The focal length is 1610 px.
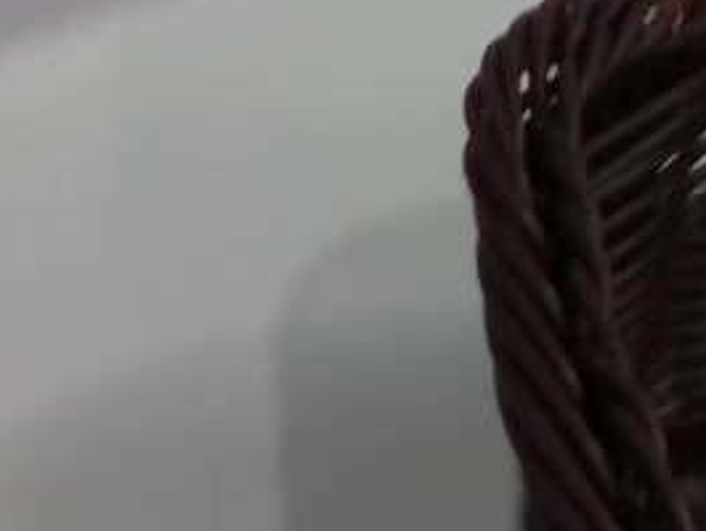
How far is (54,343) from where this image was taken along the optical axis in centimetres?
37.3

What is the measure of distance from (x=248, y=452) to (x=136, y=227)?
67 mm

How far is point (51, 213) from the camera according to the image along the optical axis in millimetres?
392

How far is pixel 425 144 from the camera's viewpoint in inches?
16.03

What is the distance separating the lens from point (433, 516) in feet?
1.155

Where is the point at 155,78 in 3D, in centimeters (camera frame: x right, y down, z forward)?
(-5.1, -4.8, 41.4)

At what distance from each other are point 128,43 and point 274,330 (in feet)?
0.306

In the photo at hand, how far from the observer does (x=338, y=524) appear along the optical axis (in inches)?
13.82

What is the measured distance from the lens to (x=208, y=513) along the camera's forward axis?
351 millimetres

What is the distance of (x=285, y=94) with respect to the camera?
414 mm

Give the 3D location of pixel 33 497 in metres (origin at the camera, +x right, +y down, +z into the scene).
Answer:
(-0.069, 0.050, 0.352)

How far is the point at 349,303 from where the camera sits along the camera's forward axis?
1.251 feet

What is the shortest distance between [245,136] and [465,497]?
111 mm

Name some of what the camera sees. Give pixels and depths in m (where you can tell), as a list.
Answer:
- counter (17, 394): 0.365 m
- basket (598, 314)

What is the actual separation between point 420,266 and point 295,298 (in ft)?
0.102
